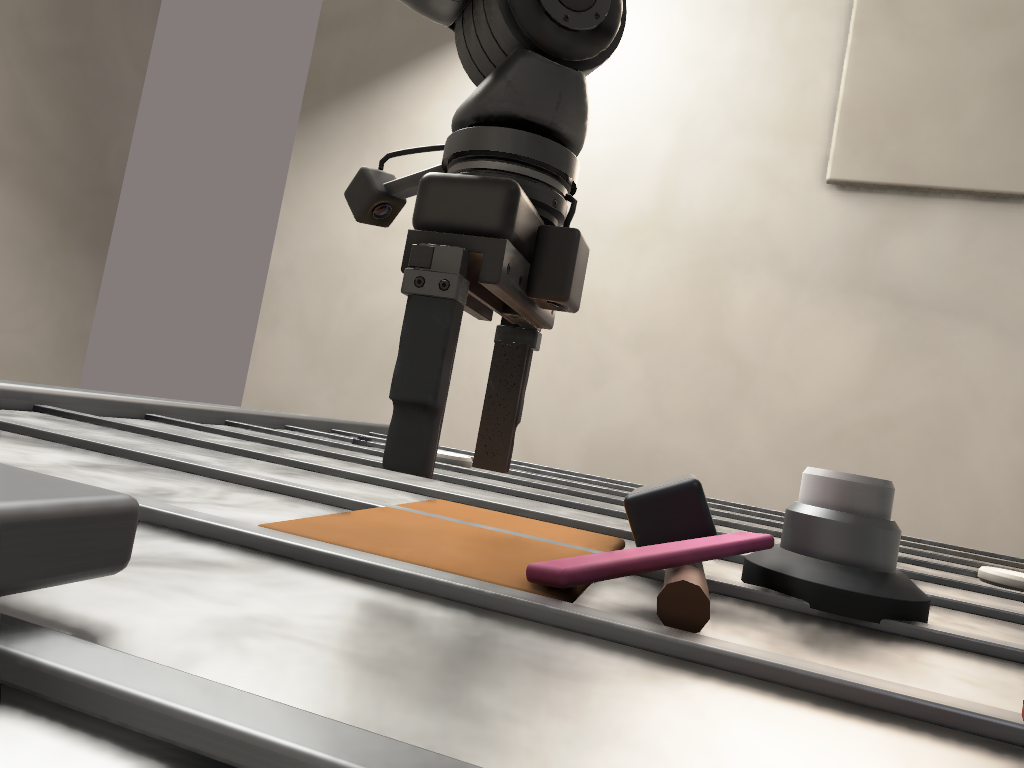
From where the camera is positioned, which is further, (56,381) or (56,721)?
(56,381)

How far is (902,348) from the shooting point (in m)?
2.067

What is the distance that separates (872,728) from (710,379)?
2049 millimetres

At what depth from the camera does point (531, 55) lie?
0.331m

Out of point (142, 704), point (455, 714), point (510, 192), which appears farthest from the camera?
point (510, 192)

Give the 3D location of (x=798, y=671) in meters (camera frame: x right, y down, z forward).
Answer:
(0.093, 0.094, 0.234)

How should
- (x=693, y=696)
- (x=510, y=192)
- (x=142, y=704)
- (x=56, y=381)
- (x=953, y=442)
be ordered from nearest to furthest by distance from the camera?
(x=142, y=704) < (x=693, y=696) < (x=510, y=192) < (x=953, y=442) < (x=56, y=381)

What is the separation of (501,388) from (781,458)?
6.230ft

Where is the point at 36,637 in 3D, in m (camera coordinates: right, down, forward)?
(-0.100, 0.053, 0.151)

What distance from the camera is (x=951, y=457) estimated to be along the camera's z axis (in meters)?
2.006

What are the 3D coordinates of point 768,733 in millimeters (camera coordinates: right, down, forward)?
(69, 94, 194)

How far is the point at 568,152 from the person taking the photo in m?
0.345

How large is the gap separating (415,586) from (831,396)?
6.804 feet

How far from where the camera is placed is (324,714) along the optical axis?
158 mm

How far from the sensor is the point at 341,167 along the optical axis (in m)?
2.612

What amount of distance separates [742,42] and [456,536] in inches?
92.78

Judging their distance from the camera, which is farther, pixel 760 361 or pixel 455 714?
pixel 760 361

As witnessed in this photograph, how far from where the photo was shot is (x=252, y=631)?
20.1 centimetres

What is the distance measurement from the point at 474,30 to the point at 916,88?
7.293 ft

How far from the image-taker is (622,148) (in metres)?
2.344

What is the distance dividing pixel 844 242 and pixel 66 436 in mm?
2139

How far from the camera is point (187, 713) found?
0.430ft
